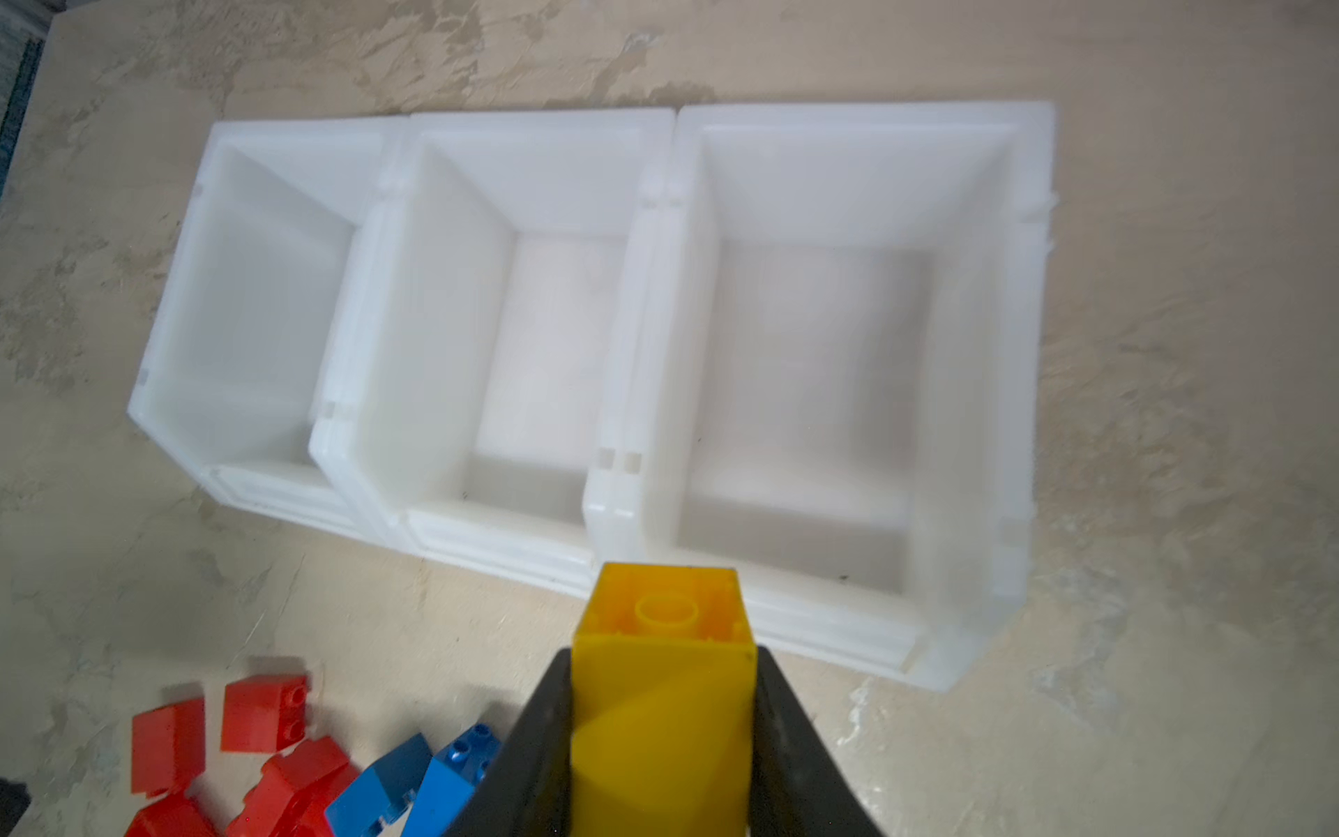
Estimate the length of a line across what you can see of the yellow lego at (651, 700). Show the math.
Real span ~ 2.9 cm
Endpoints: (573, 699), (752, 702)
Apparent span = sqrt((752 - 573)**2 + (702 - 699)**2) = 179 px
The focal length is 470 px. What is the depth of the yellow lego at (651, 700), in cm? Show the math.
Depth = focal length * real span / apparent span = 470 * 2.9 / 179 = 7.6 cm
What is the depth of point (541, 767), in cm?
6.5
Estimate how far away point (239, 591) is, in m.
0.288
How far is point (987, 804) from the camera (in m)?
0.186
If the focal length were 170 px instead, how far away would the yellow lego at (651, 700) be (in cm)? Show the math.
Depth = focal length * real span / apparent span = 170 * 2.9 / 179 = 2.8 cm
